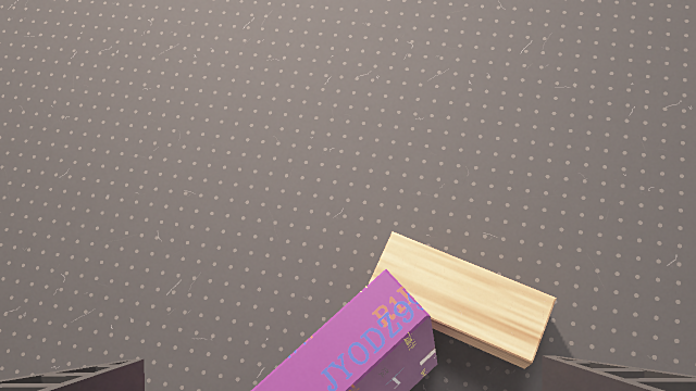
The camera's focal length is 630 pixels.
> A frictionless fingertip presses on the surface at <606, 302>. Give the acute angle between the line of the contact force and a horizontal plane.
90 deg
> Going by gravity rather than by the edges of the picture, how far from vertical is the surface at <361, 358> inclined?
90 deg
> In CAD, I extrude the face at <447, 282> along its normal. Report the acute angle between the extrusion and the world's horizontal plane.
90 deg
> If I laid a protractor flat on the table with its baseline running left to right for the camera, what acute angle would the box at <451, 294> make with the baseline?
25 deg
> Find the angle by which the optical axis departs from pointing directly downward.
22 deg
